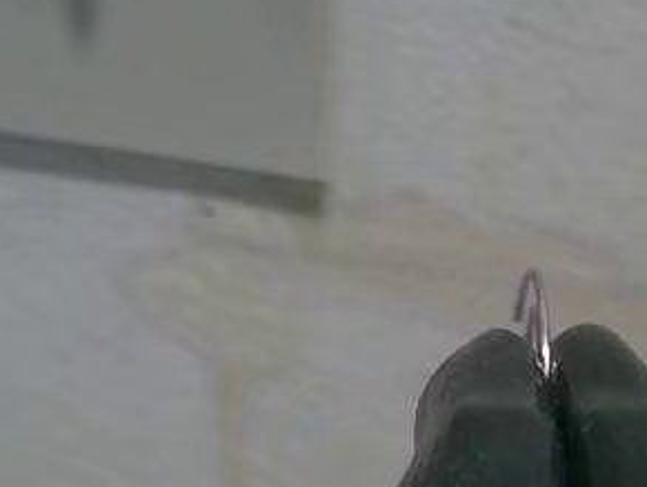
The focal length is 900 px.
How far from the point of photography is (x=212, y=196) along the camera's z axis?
23.4 cm

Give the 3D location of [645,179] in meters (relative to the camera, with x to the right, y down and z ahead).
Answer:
(0.073, -0.015, 0.196)

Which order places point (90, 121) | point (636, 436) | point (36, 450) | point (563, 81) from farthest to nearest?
point (36, 450) > point (90, 121) > point (563, 81) > point (636, 436)

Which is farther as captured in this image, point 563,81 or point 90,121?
point 90,121

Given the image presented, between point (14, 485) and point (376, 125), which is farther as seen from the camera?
point (14, 485)

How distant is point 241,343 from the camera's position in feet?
0.820

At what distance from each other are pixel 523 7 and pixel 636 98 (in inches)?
1.23

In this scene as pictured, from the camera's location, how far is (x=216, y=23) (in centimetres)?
21.3

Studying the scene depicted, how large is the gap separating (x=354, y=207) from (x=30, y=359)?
11.4 centimetres

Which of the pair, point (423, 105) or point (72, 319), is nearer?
point (423, 105)

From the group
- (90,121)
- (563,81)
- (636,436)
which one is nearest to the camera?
(636,436)

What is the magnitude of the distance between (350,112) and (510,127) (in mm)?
38

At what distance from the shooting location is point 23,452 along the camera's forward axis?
0.950 feet

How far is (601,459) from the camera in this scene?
6.6 cm

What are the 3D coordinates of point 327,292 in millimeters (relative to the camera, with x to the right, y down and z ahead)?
(2, 13, 235)

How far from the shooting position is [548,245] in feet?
0.691

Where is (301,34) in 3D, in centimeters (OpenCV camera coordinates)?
(-0.4, -4.7, 20.9)

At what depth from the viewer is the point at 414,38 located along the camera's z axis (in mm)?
201

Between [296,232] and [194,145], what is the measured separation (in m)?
0.032

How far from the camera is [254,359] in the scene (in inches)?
9.87

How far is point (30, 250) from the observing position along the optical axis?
0.847 feet

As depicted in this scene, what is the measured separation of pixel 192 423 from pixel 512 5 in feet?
0.489
